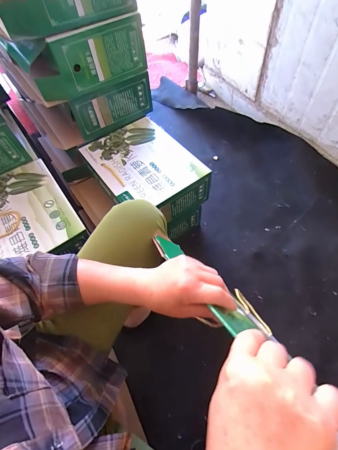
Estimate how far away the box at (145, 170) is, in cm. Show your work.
Edge pixels: (106, 136), (191, 209)
True size ≈ 36.6 cm
Size in the image = sqrt((191 - 106)^2 + (209 - 136)^2) = 112 px
Focal length ≈ 240 px
Distance from the camera = focal length * true size / size in the image = 240 * 36.6 / 112 = 78.4 cm
